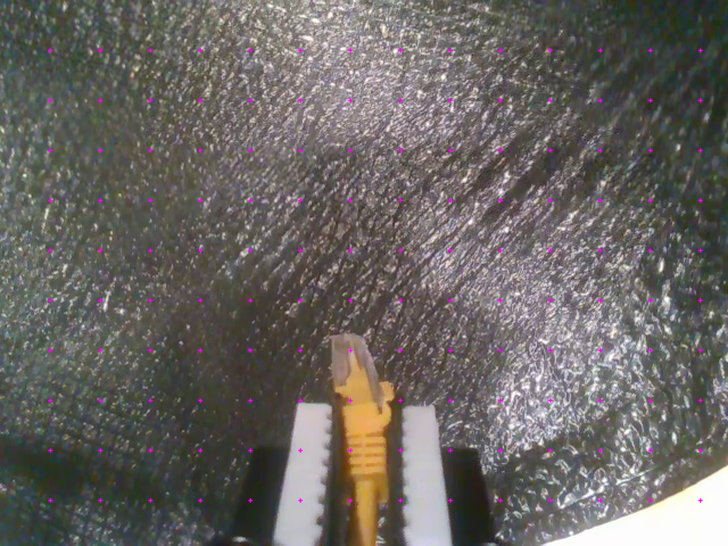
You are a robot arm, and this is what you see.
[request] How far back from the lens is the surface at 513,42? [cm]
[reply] 33.5
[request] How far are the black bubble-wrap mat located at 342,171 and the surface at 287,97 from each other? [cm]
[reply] 4.6
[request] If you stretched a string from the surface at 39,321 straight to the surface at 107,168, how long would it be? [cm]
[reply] 8.6
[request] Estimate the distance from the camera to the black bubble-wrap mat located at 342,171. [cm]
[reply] 34.4
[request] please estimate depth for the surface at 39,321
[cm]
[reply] 35.9
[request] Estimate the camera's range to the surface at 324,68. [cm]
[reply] 34.1
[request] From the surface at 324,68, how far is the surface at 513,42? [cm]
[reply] 9.2
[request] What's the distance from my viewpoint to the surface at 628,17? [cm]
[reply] 33.1
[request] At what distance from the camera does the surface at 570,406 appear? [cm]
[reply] 33.8
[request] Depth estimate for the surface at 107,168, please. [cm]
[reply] 35.2
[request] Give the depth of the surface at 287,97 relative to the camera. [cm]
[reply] 34.3
